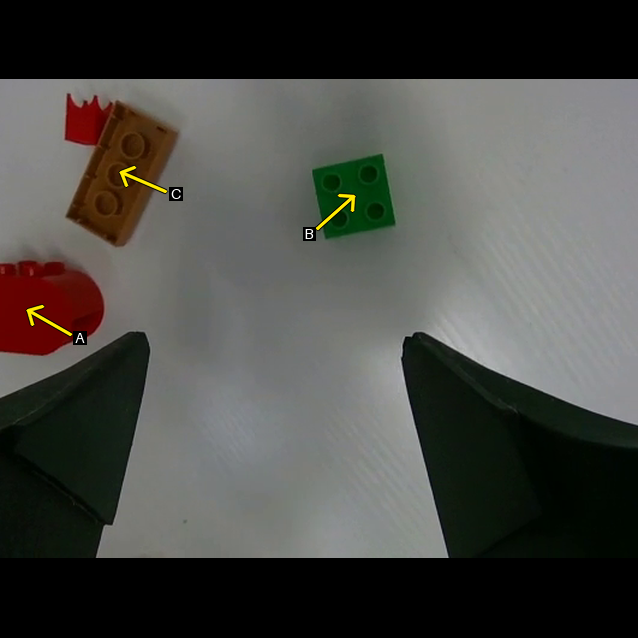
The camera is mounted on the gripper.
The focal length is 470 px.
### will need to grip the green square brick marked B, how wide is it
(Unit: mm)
31mm

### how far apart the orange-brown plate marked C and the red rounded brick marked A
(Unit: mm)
81mm

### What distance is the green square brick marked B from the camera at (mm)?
207mm

